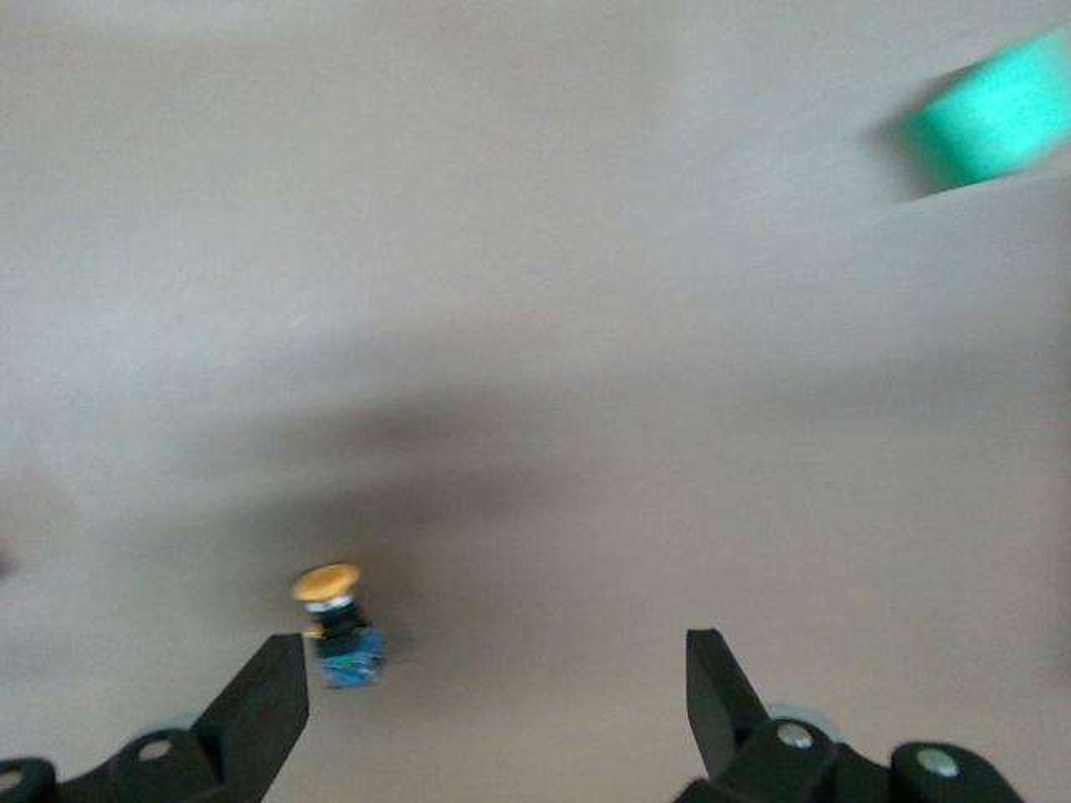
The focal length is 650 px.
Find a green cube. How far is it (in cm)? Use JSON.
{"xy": [1001, 117], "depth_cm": 32.1}
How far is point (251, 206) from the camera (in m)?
0.41
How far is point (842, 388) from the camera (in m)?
0.40
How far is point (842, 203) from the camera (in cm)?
38.0
